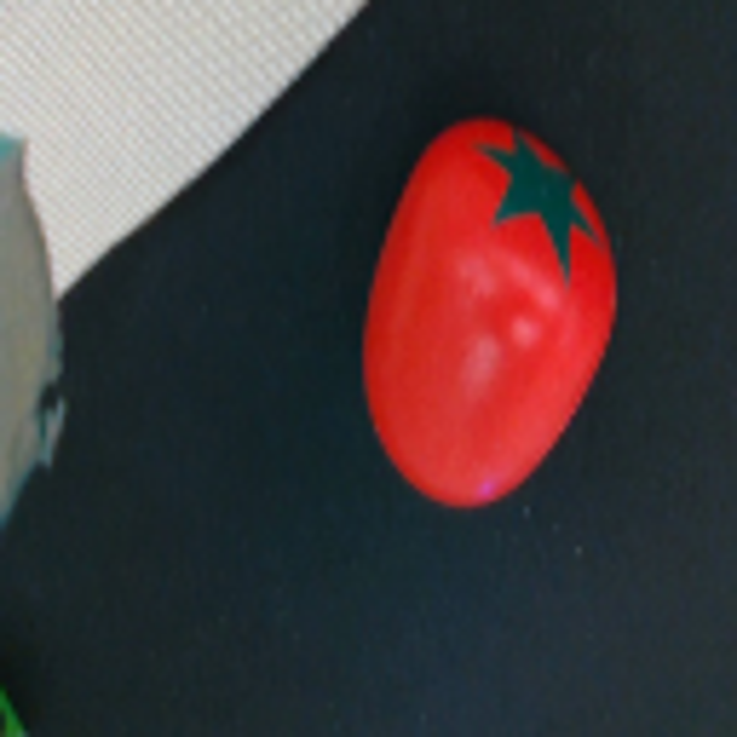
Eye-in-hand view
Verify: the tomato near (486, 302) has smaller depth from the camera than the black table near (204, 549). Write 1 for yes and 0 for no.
1
